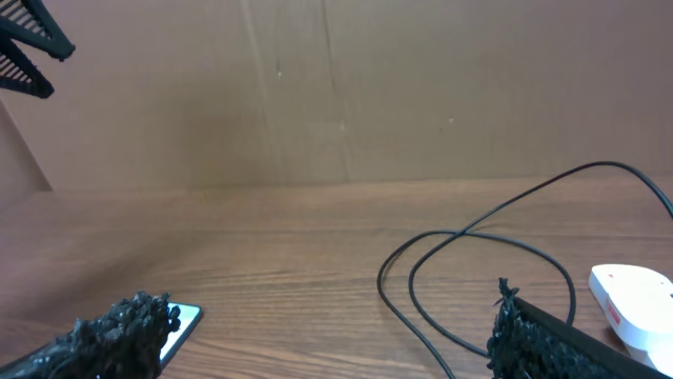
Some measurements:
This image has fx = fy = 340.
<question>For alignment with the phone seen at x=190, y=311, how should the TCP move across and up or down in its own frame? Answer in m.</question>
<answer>0.178 m left, then 0.242 m down</answer>
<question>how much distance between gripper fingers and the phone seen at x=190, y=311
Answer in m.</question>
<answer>~0.388 m</answer>
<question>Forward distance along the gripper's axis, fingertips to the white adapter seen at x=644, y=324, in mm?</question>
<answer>~127 mm</answer>
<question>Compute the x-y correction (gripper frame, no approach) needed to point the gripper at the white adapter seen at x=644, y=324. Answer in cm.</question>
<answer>24.3 cm right, then 13.7 cm down</answer>
